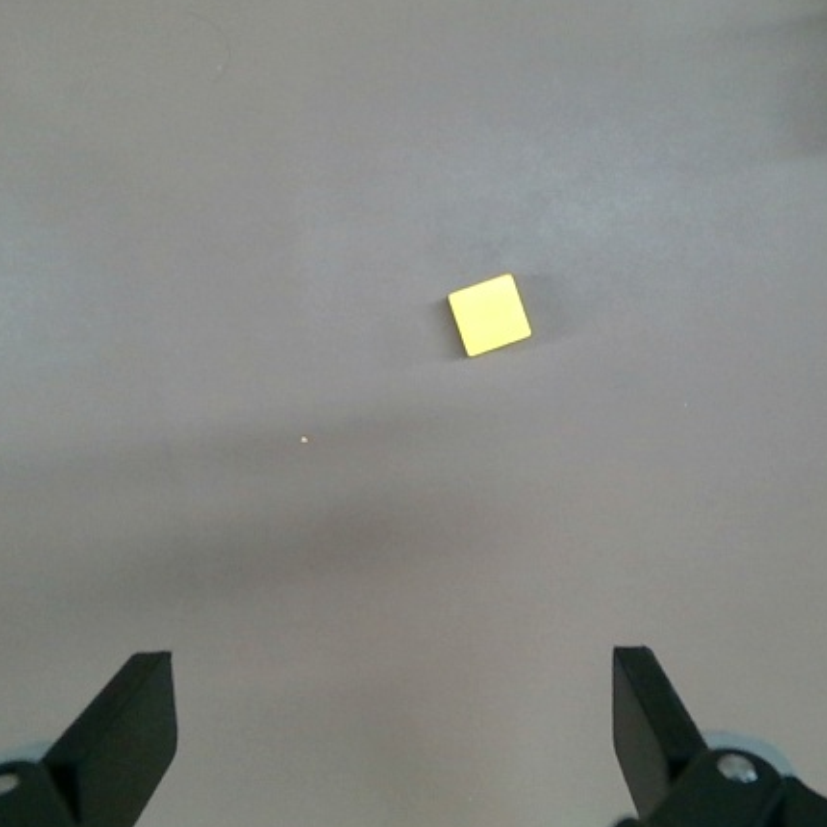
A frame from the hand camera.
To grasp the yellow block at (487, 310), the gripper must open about 4.9cm.
